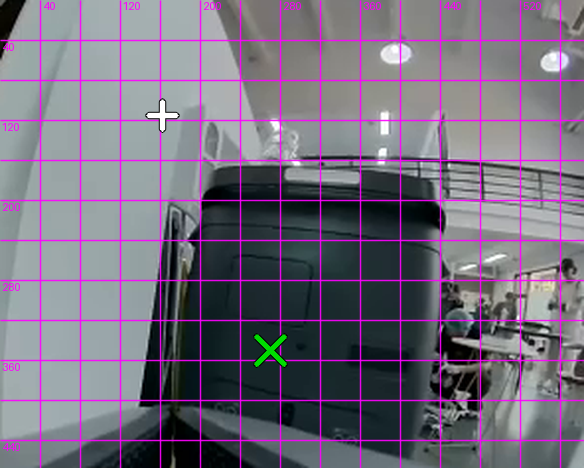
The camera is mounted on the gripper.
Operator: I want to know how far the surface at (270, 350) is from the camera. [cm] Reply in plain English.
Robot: Depth: 54.1 cm.
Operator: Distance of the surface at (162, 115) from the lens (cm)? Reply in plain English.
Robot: Approximately 41.6 cm.
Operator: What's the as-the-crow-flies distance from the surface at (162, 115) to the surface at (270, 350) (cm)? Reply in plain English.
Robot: They're about 45.1 cm apart.
